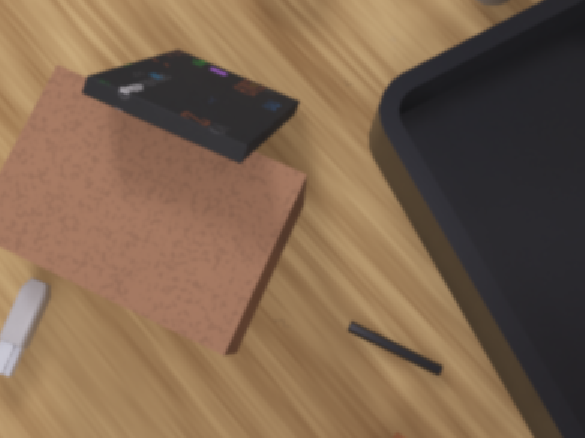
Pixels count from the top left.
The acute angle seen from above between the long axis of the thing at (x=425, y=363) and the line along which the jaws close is 26 deg.
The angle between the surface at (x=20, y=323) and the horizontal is 1 deg.
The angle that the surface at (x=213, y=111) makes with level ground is 62 deg.
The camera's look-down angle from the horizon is 82 deg.
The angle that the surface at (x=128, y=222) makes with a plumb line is 90 deg.
